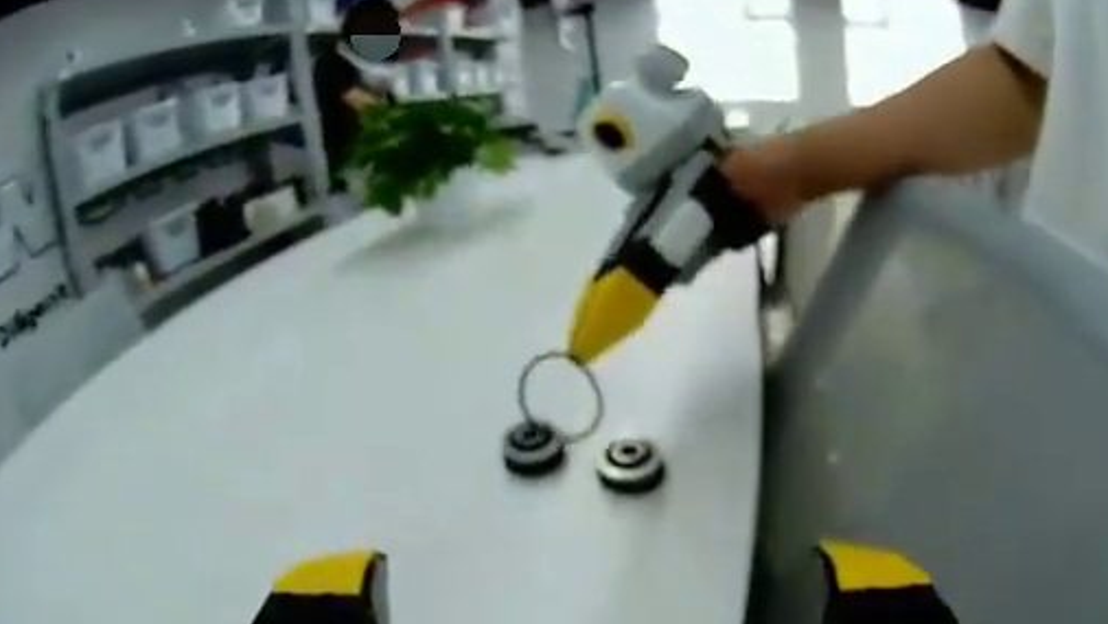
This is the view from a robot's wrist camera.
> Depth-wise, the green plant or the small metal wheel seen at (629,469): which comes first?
The small metal wheel, it seems.
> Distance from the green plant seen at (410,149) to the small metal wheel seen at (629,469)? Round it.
About 29 inches.
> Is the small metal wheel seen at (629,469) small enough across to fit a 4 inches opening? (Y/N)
Y
